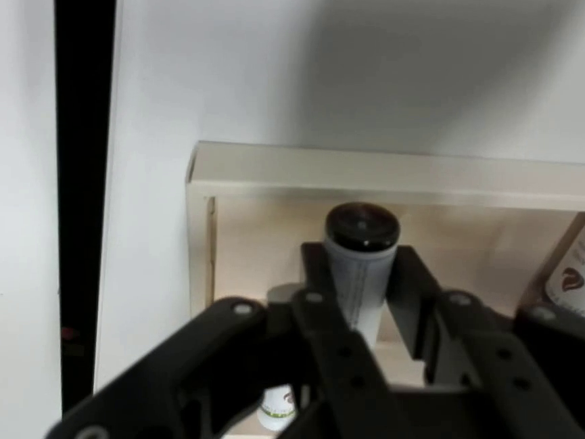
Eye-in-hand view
the black cap seen at (362, 226) how wide
Tell me briefly. Best guess: 23 millimeters.
